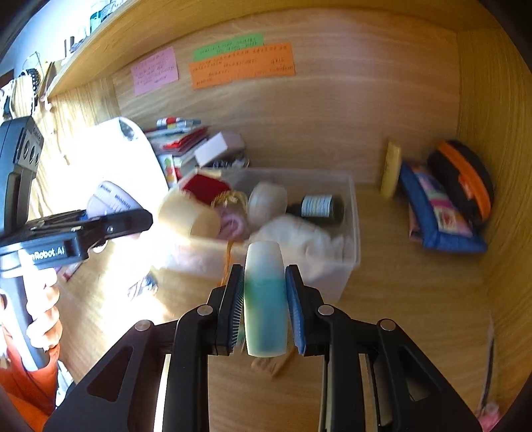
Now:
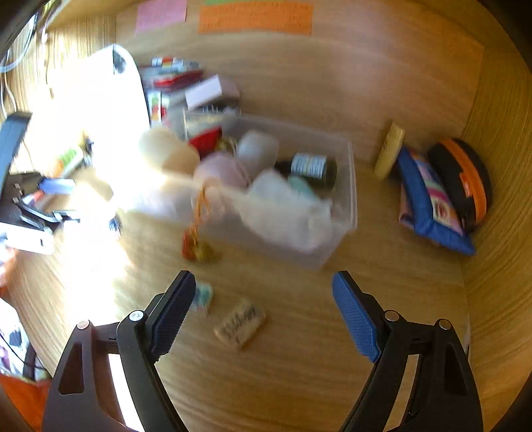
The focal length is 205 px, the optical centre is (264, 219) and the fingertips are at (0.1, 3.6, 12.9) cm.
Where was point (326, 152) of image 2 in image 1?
[331, 190]
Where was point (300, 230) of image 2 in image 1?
[315, 268]
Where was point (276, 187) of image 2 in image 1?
[289, 230]
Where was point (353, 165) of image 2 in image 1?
[355, 199]
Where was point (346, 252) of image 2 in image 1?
[360, 279]
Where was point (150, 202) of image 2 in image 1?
[181, 260]
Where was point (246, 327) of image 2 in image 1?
[277, 359]
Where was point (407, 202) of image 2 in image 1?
[414, 218]
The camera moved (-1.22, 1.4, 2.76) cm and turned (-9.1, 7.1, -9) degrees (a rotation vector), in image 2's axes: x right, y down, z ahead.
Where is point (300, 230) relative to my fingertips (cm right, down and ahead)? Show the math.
Same point in image 1: (315, 268)
Lens distortion: too large to triangulate
Depth ≈ 15.4 cm
Right of the camera = (x − centre x) × depth / focal length = (300 − 264) × 15.4 / 205 = 2.7 cm
Down from the camera = (y − centre y) × depth / focal length = (230 − 219) × 15.4 / 205 = 0.8 cm
Offset = (right, down, depth) − fingertips = (2.7, 0.8, 15.4) − (0.1, 3.6, 12.9) = (2.6, -2.8, 2.5) cm
Between the fingers? no
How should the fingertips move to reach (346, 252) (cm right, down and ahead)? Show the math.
Same point in image 1: (360, 279)
Lens distortion: too large to triangulate
Depth ≈ 21.0 cm
Right of the camera ≈ 9.1 cm
Down from the camera ≈ 3.6 cm
Offset = (right, down, depth) − fingertips = (9.1, 3.6, 21.0) − (0.1, 3.6, 12.9) = (9.0, 0.0, 8.1) cm
Between the fingers? no
